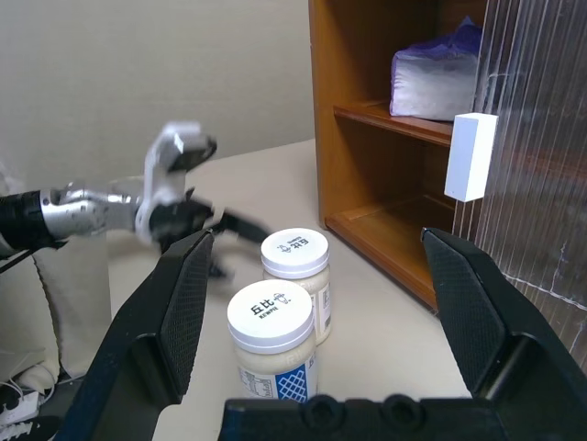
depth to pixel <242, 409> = 0.059 metres
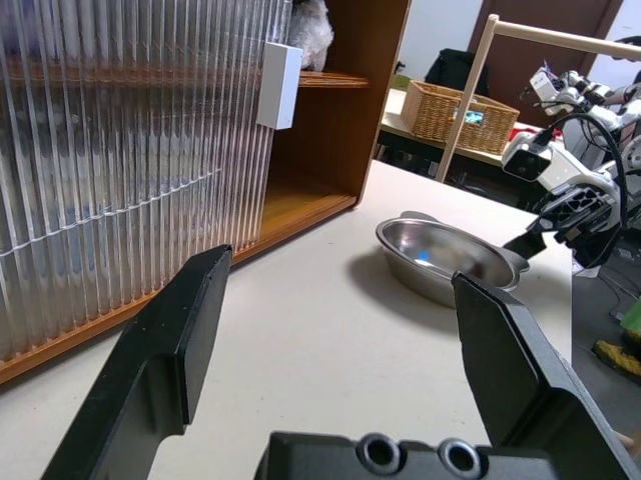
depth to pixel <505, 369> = 0.082 metres
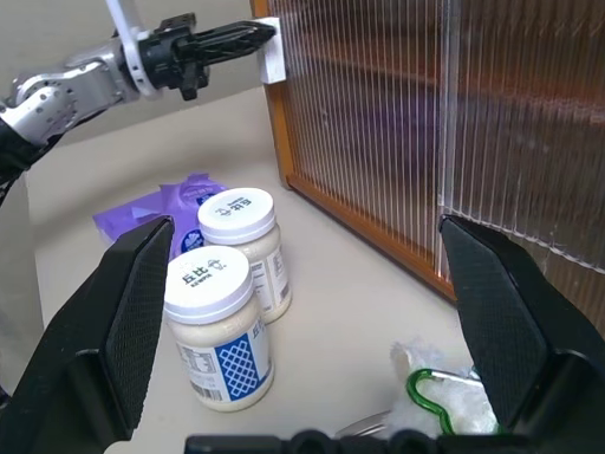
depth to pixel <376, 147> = 0.368 metres
